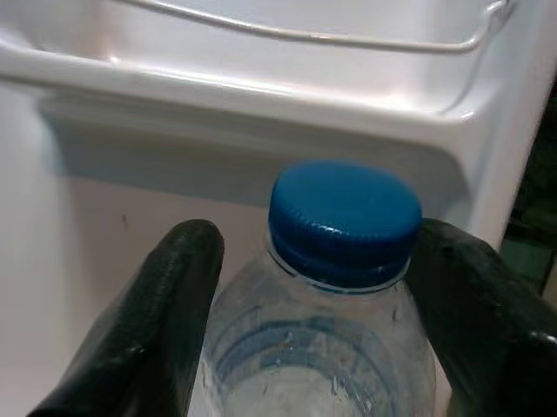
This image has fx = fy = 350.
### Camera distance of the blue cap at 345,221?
about 6.5 cm

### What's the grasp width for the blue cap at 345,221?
about 2.9 cm

